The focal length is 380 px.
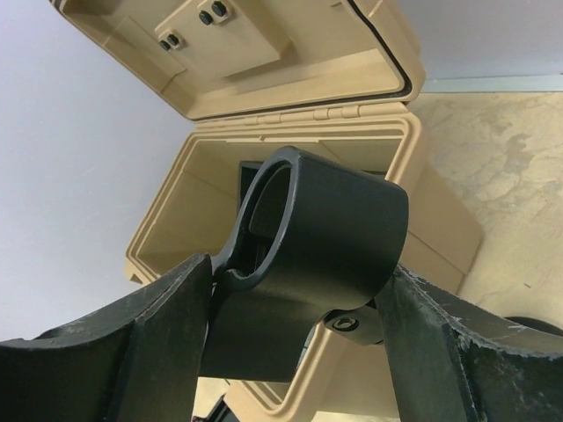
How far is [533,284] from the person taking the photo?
12.49 inches

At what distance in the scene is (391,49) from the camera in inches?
9.26

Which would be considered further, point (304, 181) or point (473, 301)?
point (473, 301)

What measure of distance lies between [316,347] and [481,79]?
398 millimetres

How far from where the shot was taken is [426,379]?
0.09m

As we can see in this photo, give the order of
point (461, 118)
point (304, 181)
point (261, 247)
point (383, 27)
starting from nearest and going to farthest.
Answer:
point (304, 181) → point (261, 247) → point (383, 27) → point (461, 118)

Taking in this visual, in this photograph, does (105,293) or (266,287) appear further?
(105,293)

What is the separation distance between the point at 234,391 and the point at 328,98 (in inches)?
9.74

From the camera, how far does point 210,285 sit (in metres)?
0.14

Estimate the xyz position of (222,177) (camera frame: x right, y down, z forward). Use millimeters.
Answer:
(-97, -55, 636)

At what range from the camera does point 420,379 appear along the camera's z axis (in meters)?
0.09

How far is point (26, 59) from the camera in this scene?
1.779 feet

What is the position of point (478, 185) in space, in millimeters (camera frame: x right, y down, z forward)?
(210, -28, 397)

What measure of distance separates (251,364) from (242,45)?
306mm

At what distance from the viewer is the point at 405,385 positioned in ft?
0.34

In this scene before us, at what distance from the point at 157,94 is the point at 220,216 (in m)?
0.21

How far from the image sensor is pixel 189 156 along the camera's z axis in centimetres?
60.6

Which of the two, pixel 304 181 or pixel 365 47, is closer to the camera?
pixel 304 181

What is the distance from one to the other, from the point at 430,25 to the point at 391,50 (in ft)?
0.81

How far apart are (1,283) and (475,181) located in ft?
2.21

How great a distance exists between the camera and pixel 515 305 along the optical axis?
1.048 ft

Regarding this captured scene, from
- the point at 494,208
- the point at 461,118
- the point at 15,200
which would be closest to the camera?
the point at 494,208

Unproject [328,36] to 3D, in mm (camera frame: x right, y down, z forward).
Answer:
(39, -143, 313)
